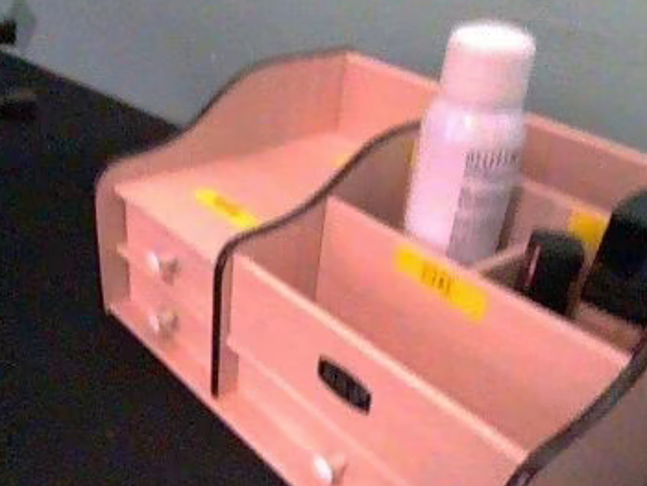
Point (x=518, y=12) sits 0.48 m from the camera.
The z-distance from the camera to point (x=267, y=462) is 0.34 m.
In terms of distance to the camera, between point (x=15, y=361) and point (x=63, y=176) the larger belongs to point (x=63, y=176).
From the viewpoint of this photo, point (x=237, y=377) is 0.37 m away.
In camera coordinates, point (x=2, y=244) has a depth of 0.49 m.
The camera sees point (x=193, y=424) at a depth of 0.36 m.
